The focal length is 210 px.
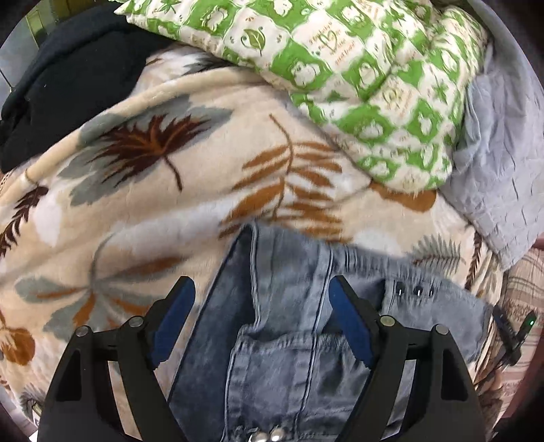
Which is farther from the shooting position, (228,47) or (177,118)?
(177,118)

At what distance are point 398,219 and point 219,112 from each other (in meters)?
0.227

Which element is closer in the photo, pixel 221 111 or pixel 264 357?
pixel 264 357

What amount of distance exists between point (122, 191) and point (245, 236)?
0.111 m

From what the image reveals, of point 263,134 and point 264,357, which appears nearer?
point 264,357

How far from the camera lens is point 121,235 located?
121 mm

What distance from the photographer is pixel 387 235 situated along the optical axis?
0.199 m

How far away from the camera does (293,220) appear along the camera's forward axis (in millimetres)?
170

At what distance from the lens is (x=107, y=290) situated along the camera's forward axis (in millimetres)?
122

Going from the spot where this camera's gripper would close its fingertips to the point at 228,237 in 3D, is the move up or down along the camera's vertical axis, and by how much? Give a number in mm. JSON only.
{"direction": "up", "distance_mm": 24}

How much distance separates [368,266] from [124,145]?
245 millimetres

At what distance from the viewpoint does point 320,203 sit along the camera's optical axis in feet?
0.591

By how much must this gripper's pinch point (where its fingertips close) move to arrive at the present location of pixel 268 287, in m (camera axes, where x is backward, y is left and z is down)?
(-0.006, -0.005, 0.009)

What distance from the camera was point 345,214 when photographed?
0.187 m

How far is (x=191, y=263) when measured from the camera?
14.4 cm

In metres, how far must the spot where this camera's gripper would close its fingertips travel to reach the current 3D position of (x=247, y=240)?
0.026

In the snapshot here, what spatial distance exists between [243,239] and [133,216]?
92mm

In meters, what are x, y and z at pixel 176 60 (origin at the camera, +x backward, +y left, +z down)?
(-0.160, 0.090, -0.171)

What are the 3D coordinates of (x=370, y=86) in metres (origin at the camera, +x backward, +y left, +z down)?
(-0.128, -0.089, -0.111)

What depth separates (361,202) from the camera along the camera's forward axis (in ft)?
0.642

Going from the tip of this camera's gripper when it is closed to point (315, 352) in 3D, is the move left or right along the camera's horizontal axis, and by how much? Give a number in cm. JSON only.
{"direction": "right", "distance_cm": 4.2}

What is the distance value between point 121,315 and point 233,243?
107 mm

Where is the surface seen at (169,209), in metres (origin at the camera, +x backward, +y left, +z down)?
(-0.152, 0.072, -0.010)

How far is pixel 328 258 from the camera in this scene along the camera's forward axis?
156 millimetres
